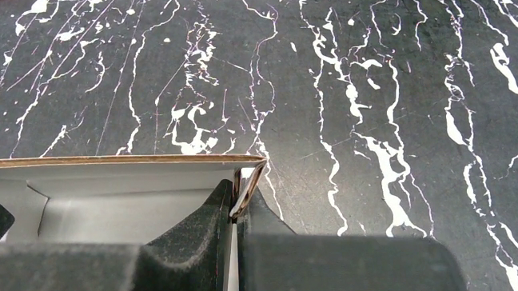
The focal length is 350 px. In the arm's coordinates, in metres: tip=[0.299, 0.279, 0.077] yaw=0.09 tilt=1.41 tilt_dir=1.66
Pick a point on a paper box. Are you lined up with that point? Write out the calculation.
Paper box: pixel (114, 191)
Where the gripper would land, going straight down: (241, 232)
Gap right in the picture ≈ -0.073 m
Gap up in the picture ≈ 0.021 m
Picture right, in the arm's axes = (cos(yaw), sin(yaw)) = (cos(0.09), sin(0.09)) = (0.996, 0.090)
Picture up, in the arm's axes = (-sin(yaw), cos(yaw)) = (-0.090, 0.996)
Move = gap right · picture right + gap up · picture up = -0.073 · (0.996, 0.090) + 0.021 · (-0.090, 0.996) = (-0.075, 0.014) m
New position = tip + move = (0.299, 0.279) + (-0.075, 0.014) = (0.224, 0.293) m
Length of the move = √((-0.075)² + 0.014²) = 0.076 m
Lined up (within 0.02 m)? 0.076 ≥ 0.02, so no
